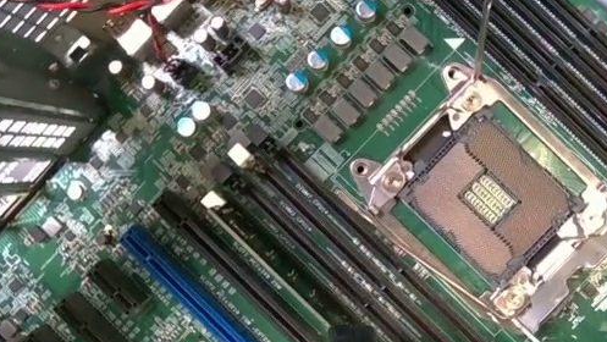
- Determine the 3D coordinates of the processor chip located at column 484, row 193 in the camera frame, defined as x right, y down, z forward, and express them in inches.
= (2.8, 0.5, 8.0)
